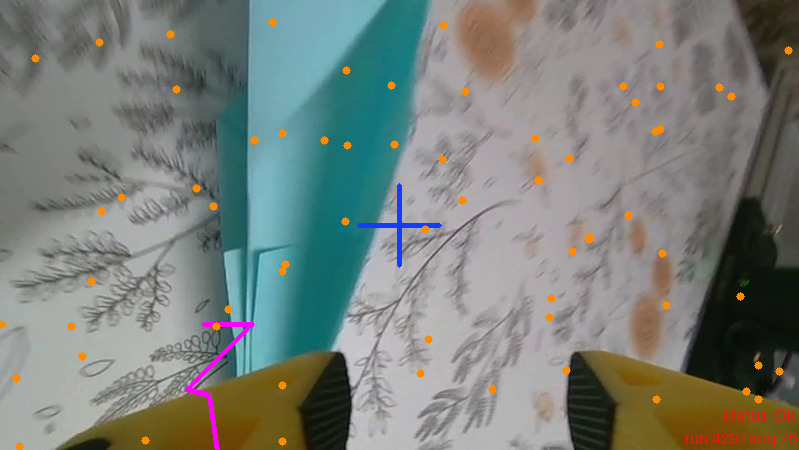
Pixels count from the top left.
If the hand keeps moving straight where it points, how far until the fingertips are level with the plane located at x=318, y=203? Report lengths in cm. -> 9
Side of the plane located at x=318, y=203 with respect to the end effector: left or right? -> left
